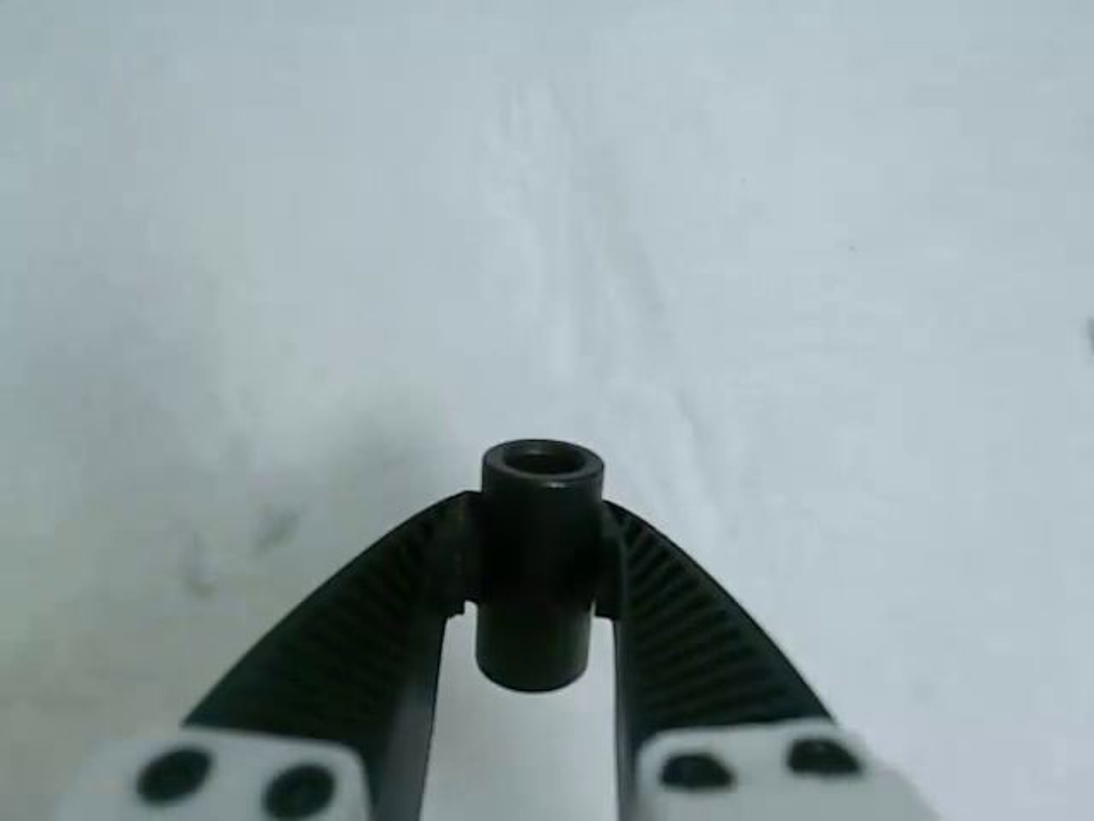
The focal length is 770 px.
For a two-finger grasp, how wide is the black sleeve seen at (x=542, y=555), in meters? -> Somewhere near 0.020 m.
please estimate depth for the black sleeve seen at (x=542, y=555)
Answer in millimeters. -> That's 124 mm.
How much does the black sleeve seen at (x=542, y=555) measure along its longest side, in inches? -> Somewhere around 1.7 in.
